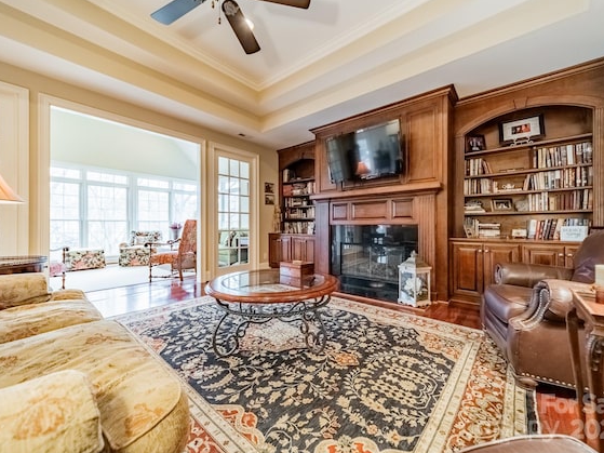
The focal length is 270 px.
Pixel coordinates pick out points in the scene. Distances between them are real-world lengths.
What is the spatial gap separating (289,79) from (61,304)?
3469 mm

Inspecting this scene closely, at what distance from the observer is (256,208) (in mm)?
5425

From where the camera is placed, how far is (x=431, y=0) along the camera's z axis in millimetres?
2430

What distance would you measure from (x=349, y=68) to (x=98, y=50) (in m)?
2.72

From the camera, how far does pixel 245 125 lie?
4393 mm

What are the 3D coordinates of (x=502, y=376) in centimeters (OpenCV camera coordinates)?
(124, 93, 164)

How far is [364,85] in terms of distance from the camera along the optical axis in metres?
3.39

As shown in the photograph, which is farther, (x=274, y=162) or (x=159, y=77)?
(x=274, y=162)

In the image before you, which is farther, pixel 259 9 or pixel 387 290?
pixel 387 290

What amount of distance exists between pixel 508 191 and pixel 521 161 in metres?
0.48

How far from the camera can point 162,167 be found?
7885 millimetres

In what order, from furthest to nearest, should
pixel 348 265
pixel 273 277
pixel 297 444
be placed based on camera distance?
pixel 348 265
pixel 273 277
pixel 297 444

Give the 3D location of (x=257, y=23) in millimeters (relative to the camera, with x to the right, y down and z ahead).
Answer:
(-457, -2115, 2820)

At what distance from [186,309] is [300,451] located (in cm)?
227

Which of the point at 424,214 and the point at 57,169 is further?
the point at 57,169

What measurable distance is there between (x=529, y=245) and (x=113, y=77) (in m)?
4.83

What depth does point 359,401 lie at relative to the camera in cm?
145

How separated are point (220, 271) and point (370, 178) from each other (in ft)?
9.79

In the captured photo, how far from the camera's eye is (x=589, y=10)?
2045 millimetres

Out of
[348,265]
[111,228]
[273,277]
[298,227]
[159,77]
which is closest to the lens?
[273,277]

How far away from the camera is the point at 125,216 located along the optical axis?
7.39m

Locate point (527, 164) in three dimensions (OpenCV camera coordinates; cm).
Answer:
(274, -75, 321)

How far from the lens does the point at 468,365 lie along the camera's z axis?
5.82 feet
